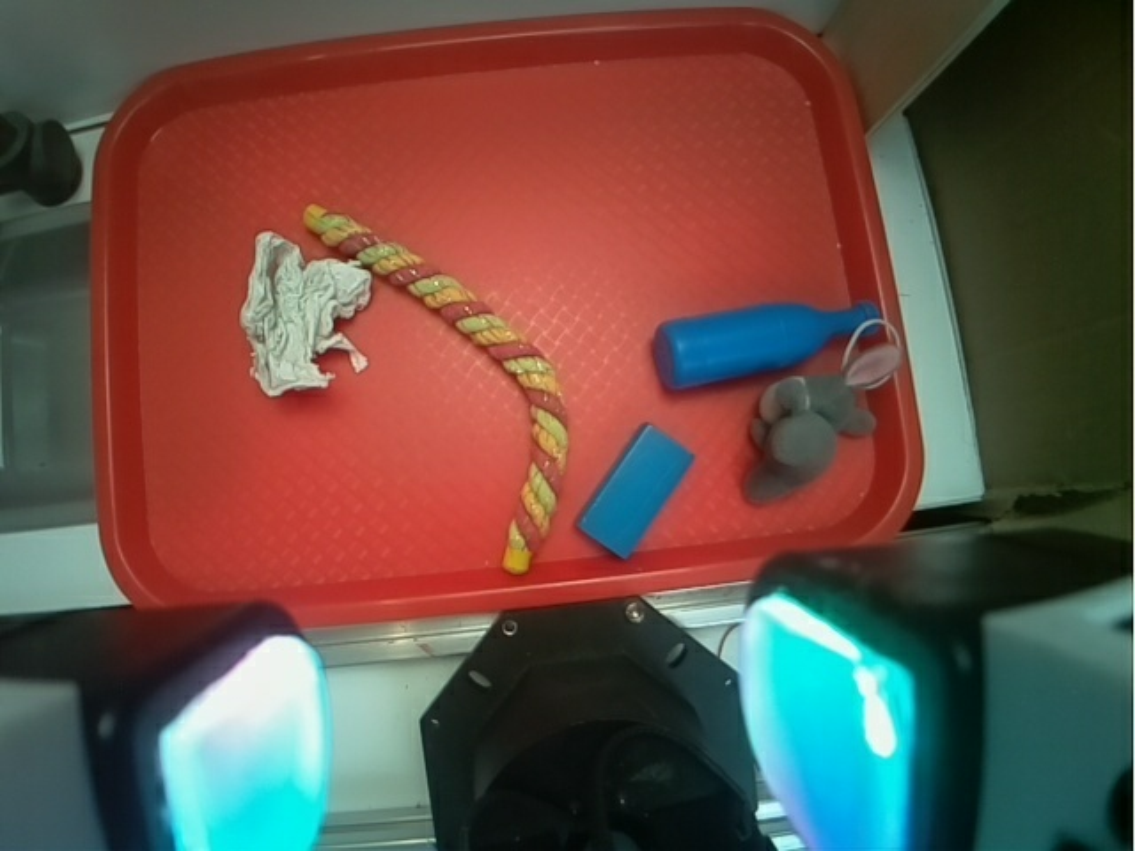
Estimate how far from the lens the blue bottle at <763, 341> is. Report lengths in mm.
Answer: About 275 millimetres.
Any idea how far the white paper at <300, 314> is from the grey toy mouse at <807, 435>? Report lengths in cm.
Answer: About 24.4 centimetres.
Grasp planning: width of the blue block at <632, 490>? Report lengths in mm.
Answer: About 32 millimetres.
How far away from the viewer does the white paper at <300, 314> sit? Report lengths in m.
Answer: About 0.275 metres.
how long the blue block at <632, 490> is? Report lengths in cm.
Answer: About 6.1 centimetres.
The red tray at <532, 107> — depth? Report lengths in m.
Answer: About 0.306 metres.
